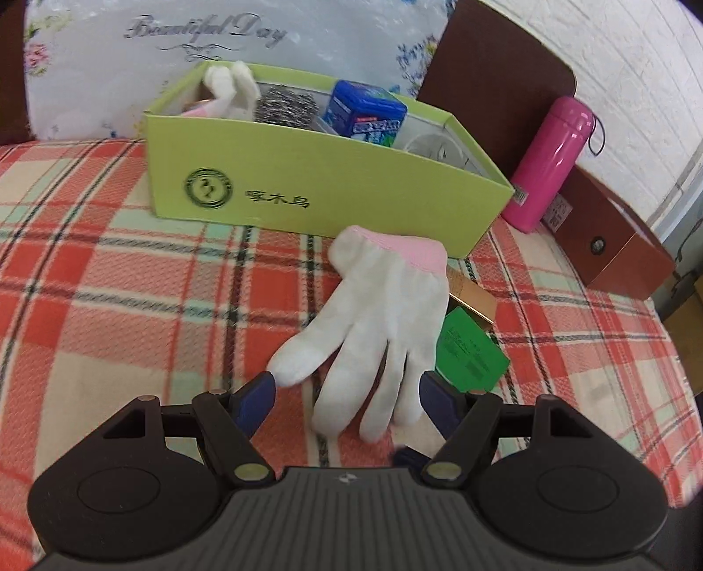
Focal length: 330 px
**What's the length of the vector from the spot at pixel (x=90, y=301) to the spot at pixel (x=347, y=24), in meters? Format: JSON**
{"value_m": 0.33}

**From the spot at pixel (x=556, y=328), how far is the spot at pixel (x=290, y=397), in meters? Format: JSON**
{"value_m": 0.28}

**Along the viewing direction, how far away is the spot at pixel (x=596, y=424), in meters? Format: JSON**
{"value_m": 0.23}

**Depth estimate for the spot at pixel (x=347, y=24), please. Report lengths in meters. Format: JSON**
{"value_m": 0.24}

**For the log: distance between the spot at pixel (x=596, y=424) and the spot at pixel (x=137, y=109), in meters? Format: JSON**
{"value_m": 0.58}

